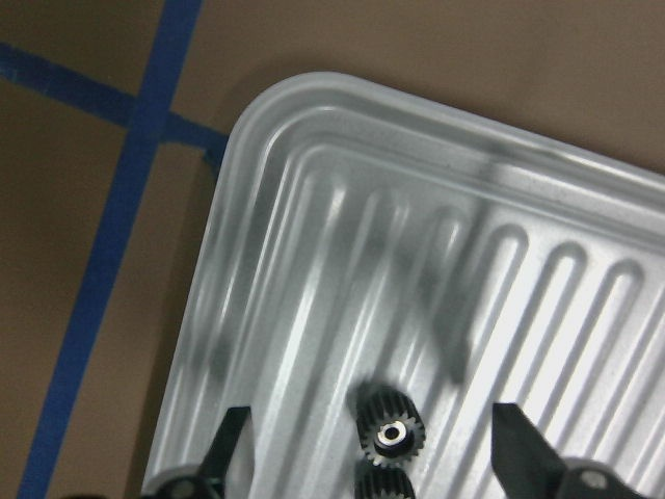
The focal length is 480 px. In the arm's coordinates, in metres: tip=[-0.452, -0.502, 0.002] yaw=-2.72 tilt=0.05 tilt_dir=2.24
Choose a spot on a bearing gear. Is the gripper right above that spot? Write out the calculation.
Bearing gear: at (390, 428)
Spot straight below the gripper: (370, 423)
Offset right in the picture: about 0.007 m
Offset up in the picture: about -0.002 m
Picture right, in the arm's axes = (cos(yaw), sin(yaw)) = (cos(-2.72), sin(-2.72)) = (-0.912, -0.409)
Picture up, in the arm's axes = (-sin(yaw), cos(yaw)) = (0.409, -0.912)
Move = offset right * picture right + offset up * picture up = 0.007 * (-0.912, -0.409) + (-0.002) * (0.409, -0.912) = (-0.007, -0.001) m
Target = tip + move = (-0.452, -0.502) + (-0.007, -0.001) = (-0.459, -0.503) m
Length of the move = sqrt((-0.007)^2 + (-0.001)^2) = 0.007 m
Lined up (within 0.02 m)? 0.007 < 0.02, so yes
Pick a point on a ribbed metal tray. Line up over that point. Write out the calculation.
Ribbed metal tray: at (260, 114)
Spot straight below the gripper: (370, 423)
Offset right in the picture: about -0.030 m
Offset up in the picture: about 0.099 m
Picture right, in the arm's axes = (cos(yaw), sin(yaw)) = (cos(-2.72), sin(-2.72)) = (-0.912, -0.409)
Picture up, in the arm's axes = (-sin(yaw), cos(yaw)) = (0.409, -0.912)
Move = offset right * picture right + offset up * picture up = -0.030 * (-0.912, -0.409) + 0.099 * (0.409, -0.912) = (0.068, -0.078) m
Target = tip + move = (-0.452, -0.502) + (0.068, -0.078) = (-0.384, -0.580) m
Length of the move = sqrt(0.068^2 + (-0.078)^2) = 0.103 m
Lined up before the move (within 0.02 m)? 0.103 >= 0.02, so no
